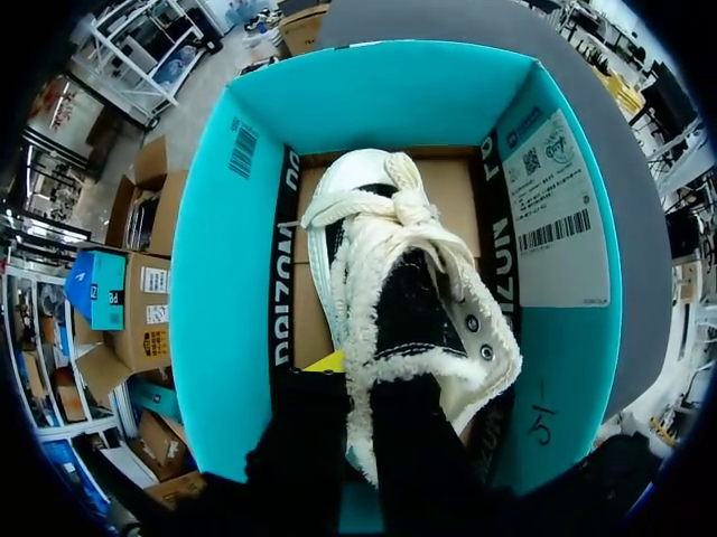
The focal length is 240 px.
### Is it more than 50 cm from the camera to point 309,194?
Nope

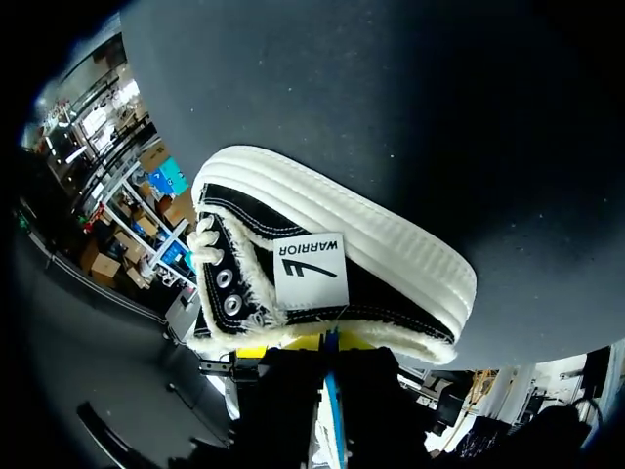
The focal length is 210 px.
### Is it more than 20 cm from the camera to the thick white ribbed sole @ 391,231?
Nope

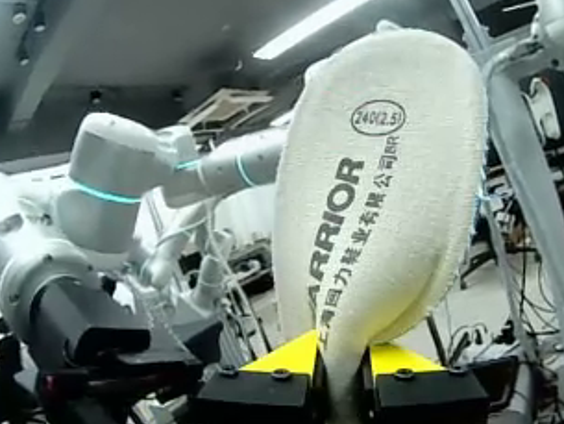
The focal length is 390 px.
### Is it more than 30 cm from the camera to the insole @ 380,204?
Nope

